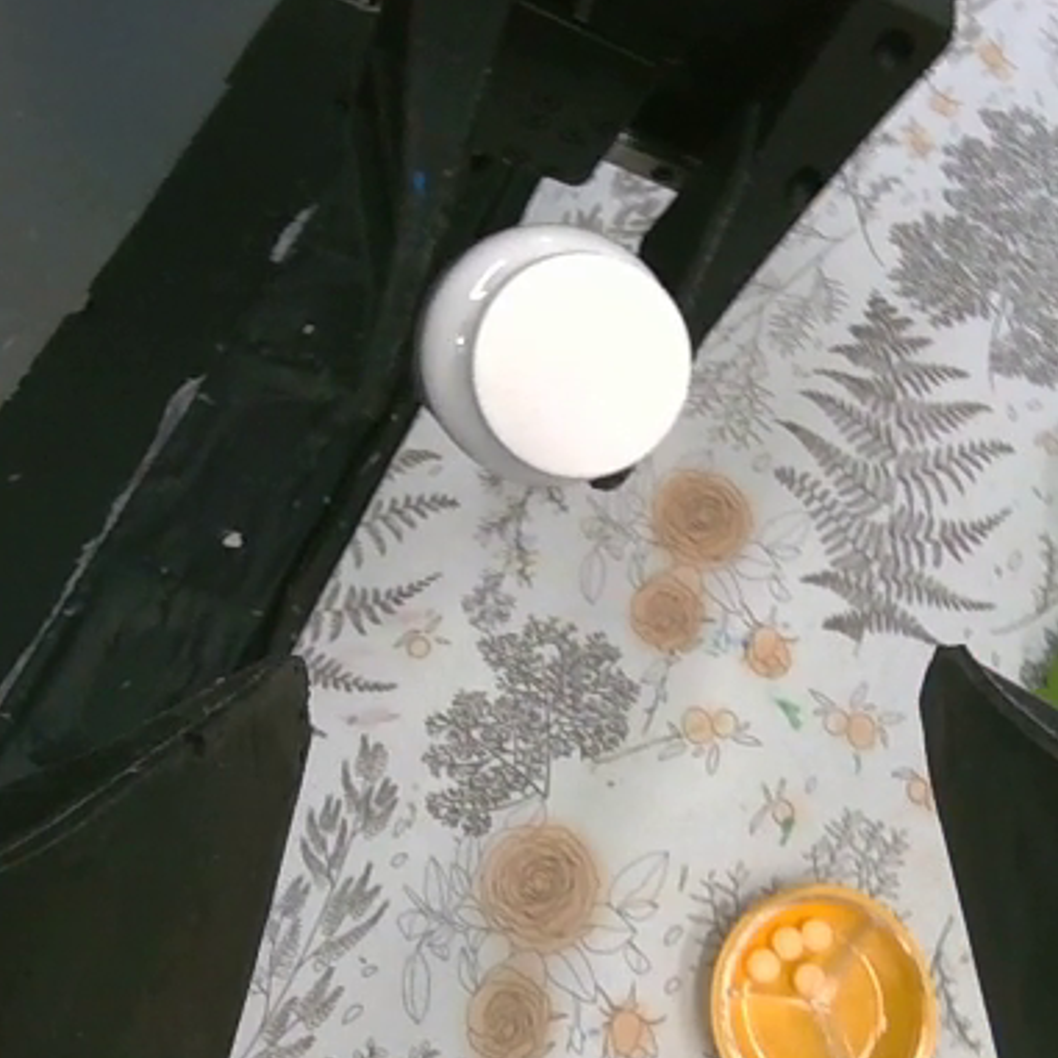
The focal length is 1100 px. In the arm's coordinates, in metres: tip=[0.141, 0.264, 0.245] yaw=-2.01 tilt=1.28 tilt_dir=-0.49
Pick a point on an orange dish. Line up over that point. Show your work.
Orange dish: pixel (826, 1017)
Where the gripper would land: (490, 871)
Offset right in the image: about 0.110 m
Offset up in the image: about -0.043 m
Image right, in the arm's axes = (cos(yaw), sin(yaw)) = (cos(-2.01), sin(-2.01)) = (-0.425, -0.905)
Image up, in the arm's axes = (-sin(yaw), cos(yaw)) = (0.905, -0.425)
Move = offset right * image right + offset up * image up = 0.110 * (-0.425, -0.905) + (-0.043) * (0.905, -0.425) = (-0.086, -0.081) m
Target = tip + move = (0.141, 0.264) + (-0.086, -0.081) = (0.055, 0.183) m
Length of the move = sqrt((-0.086)^2 + (-0.081)^2) = 0.118 m
Lined up before the move (within 0.02 m)? 0.118 >= 0.02, so no
